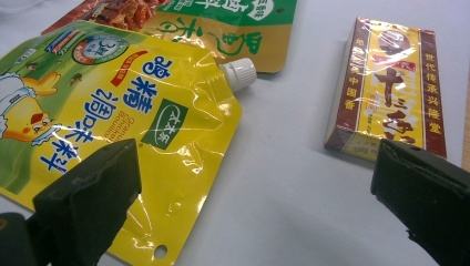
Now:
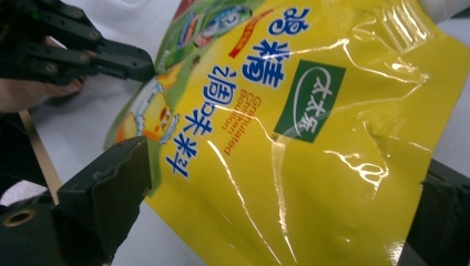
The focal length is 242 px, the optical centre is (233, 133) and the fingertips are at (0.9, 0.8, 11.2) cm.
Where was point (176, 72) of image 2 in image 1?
[54, 82]
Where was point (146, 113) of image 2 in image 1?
[9, 114]
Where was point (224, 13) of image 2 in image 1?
[104, 37]
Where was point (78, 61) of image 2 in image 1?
out of view
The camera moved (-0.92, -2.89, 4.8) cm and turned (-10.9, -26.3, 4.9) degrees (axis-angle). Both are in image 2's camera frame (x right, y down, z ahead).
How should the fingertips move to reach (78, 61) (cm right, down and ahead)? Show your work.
In image 1: out of view, so can't triangulate
Depth ≈ 17.3 cm
Right of the camera ≈ -11.3 cm
Down from the camera ≈ -5.2 cm
Offset = (right, down, depth) − fingertips = (-11.3, -5.2, 17.3) − (0.9, 0.8, 11.2) = (-12.2, -6.0, 6.1) cm
Between the fingers? no
